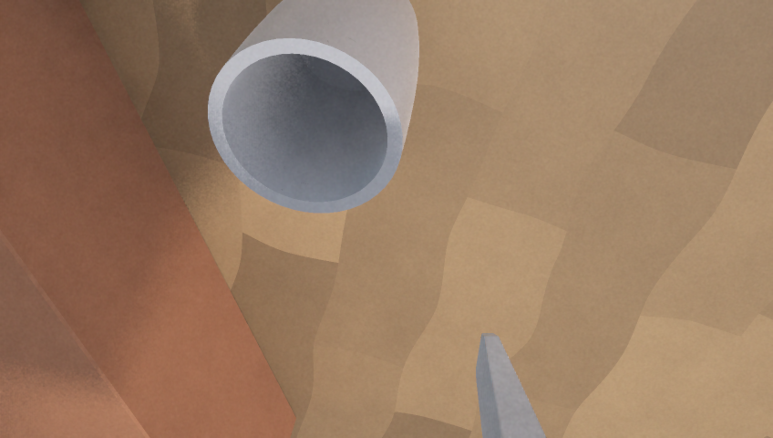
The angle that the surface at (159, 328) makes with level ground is 90°.
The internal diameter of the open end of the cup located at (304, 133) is 4.0 cm.
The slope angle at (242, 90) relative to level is 89°.
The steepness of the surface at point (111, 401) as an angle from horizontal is 1°.
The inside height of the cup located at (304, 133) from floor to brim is 5.5 cm.
